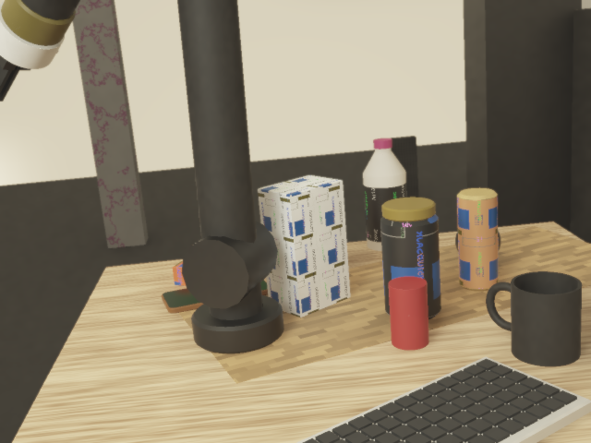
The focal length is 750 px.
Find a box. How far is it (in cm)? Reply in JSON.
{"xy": [307, 243], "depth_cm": 96.8}
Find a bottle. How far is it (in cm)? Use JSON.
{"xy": [380, 187], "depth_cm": 119.6}
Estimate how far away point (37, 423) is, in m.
0.774
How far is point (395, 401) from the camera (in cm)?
72.3
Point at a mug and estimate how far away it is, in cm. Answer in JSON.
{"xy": [542, 317], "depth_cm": 78.6}
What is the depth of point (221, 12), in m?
0.810
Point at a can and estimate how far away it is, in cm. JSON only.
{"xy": [477, 238], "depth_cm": 99.6}
